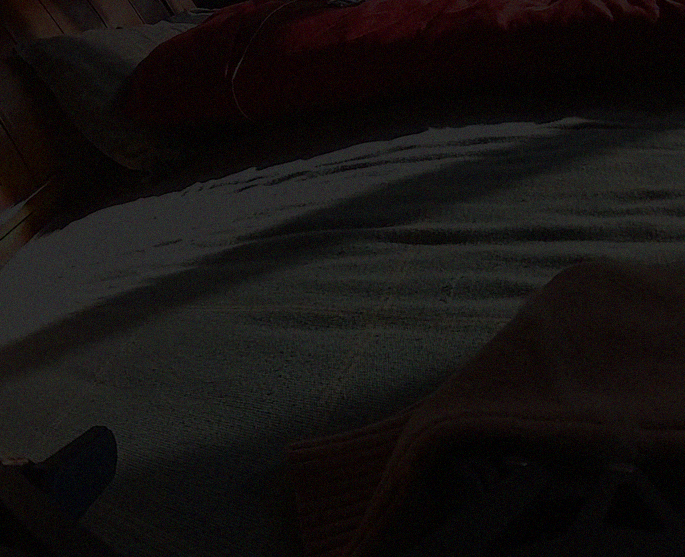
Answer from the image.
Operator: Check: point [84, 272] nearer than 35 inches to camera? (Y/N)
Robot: Y.
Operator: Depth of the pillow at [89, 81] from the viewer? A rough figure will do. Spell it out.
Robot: Twenty-eight inches.
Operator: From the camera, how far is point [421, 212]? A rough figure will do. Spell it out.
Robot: Fourteen inches.
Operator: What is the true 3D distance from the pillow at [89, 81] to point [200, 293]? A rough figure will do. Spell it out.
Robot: Twenty-four inches.
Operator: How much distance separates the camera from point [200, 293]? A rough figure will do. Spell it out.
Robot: Thirteen inches.
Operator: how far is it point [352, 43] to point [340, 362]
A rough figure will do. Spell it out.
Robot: Nineteen inches.
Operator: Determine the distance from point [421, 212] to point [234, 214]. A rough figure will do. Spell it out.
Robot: Seven inches.
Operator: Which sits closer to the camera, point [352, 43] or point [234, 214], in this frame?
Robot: Point [234, 214].
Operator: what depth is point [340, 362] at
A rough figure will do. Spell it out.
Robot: Nine inches.
